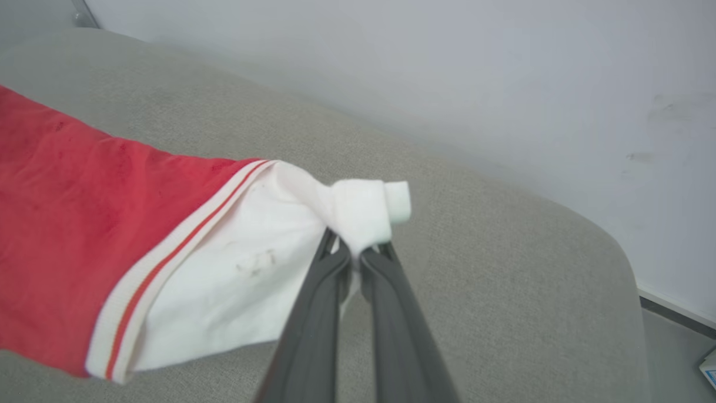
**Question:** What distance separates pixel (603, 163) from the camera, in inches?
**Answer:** ~19.4 in

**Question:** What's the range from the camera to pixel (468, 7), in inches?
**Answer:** ~16.4 in

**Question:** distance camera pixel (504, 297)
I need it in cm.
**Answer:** ~31.0 cm

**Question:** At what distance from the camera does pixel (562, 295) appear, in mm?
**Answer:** ~324 mm

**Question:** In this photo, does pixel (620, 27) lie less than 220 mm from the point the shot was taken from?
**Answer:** No

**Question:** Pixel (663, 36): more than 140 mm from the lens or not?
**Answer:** Yes

